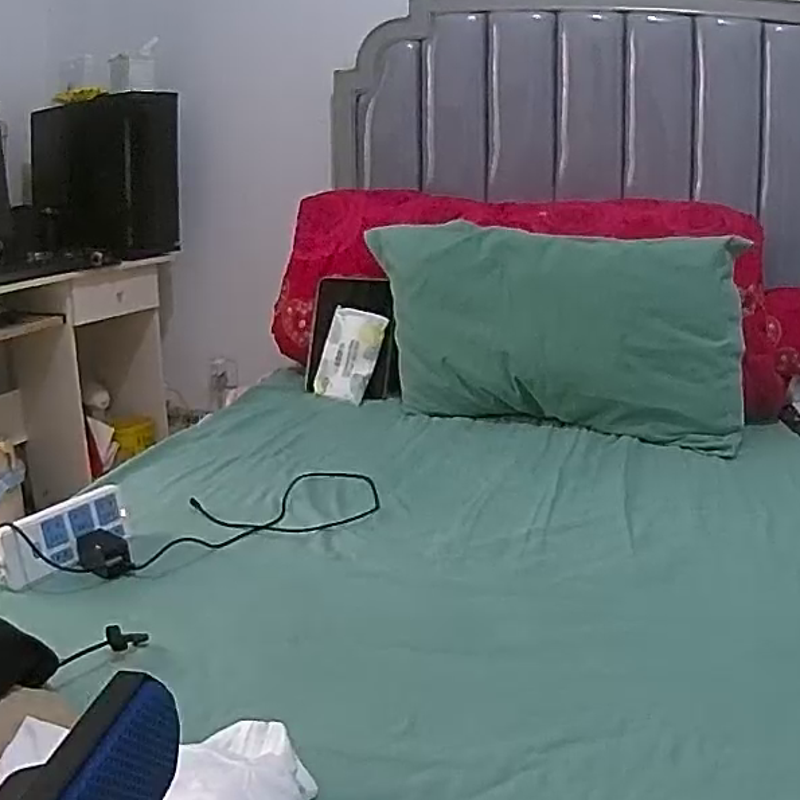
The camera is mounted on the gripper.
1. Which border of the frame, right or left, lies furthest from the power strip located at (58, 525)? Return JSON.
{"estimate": "right"}
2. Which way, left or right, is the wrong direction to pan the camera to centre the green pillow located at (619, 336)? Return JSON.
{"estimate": "left"}
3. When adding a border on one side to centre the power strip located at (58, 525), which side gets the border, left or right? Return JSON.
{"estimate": "left"}
